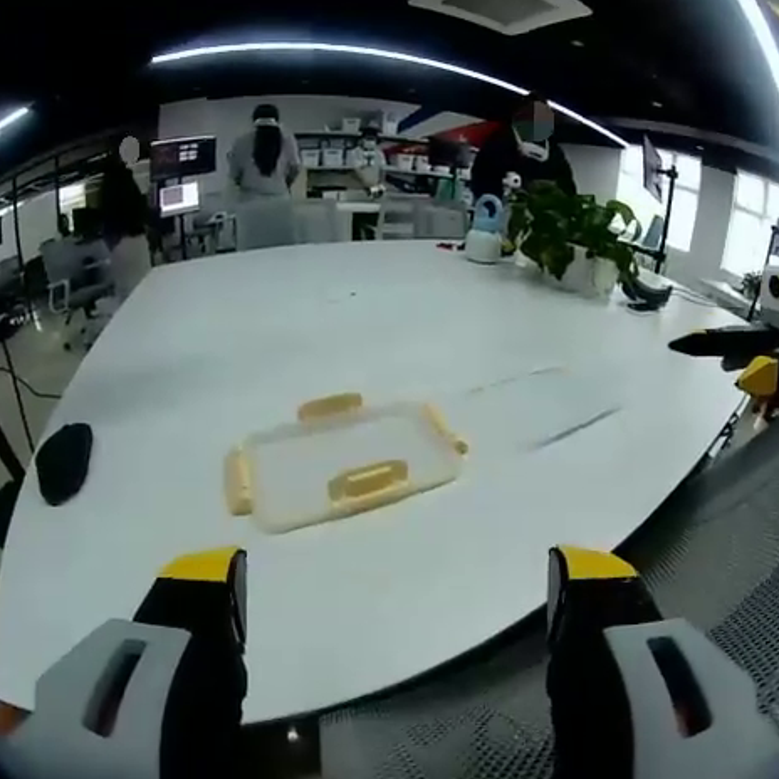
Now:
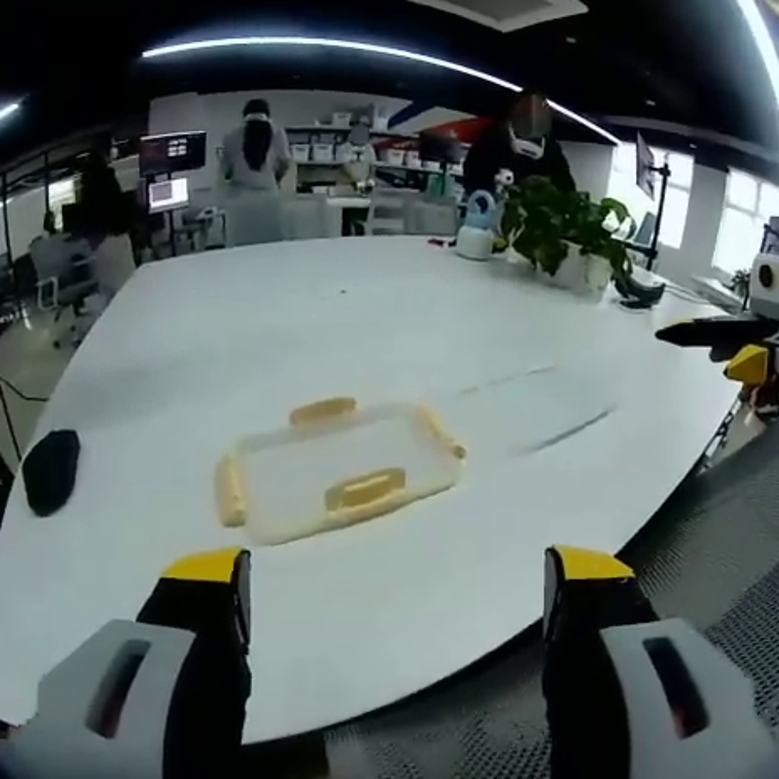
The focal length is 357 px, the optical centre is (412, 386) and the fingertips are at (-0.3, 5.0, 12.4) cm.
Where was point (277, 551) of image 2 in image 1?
[282, 539]
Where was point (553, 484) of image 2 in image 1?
[554, 480]
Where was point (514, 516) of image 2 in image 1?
[516, 511]
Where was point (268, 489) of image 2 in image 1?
[275, 481]
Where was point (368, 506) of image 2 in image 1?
[371, 496]
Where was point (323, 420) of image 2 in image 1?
[330, 416]
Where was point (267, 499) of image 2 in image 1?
[274, 490]
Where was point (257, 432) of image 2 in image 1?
[266, 427]
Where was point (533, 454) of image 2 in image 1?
[538, 449]
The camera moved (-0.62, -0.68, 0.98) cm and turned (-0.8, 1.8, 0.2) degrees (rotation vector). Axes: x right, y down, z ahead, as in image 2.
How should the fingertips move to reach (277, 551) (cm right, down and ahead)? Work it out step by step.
In image 1: (282, 539)
Lens distortion: too large to triangulate
Depth ≈ 21.1 cm
Right of the camera ≈ -9.1 cm
Down from the camera ≈ 11.2 cm
From the fingertips = (right, down, depth) - fingertips = (-9.1, 11.2, 21.1) - (-0.3, 5.0, 12.4) = (-8.8, 6.2, 8.7) cm
Between the fingers? no
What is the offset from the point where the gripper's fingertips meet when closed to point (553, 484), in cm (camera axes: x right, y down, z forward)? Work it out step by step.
In image 1: (554, 480)
Lens distortion: small
Without the rotation = (554, 480) rotated by (0.8, -1.8, -0.2) degrees = (541, 473)
Disparity in x = 541 - 553 = -12 px
Pixels from centre = 541 - 412 = 129 px
Depth = (focal length × move right - pixels from centre × move ahead) / disparity = (357 × (-0.62) - 129 × 0.98) / (-12) = (-221.34 - 126.42) / (-12) = -347.76 / (-12) = 29.0 cm
Right of the camera ≈ 12.4 cm
Down from the camera ≈ 8.7 cm
From the fingertips = (right, down, depth) - fingertips = (12.4, 8.7, 29.0) - (-0.3, 5.0, 12.4) = (12.7, 3.7, 16.6) cm
Between the fingers? no
